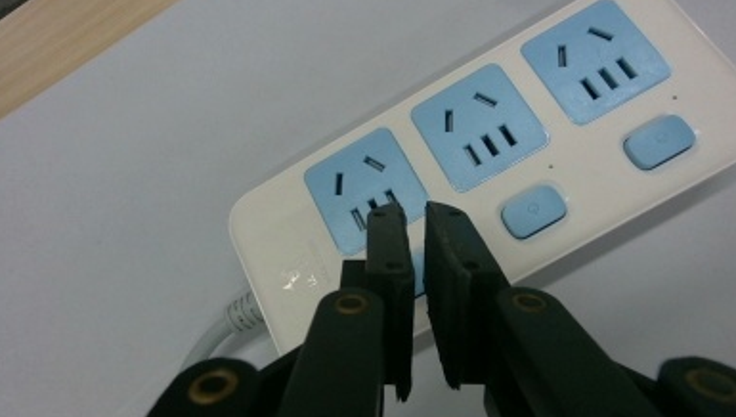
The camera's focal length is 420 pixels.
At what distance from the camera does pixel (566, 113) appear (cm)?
12.8 centimetres.

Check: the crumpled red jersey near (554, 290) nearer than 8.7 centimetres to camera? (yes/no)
Not found.

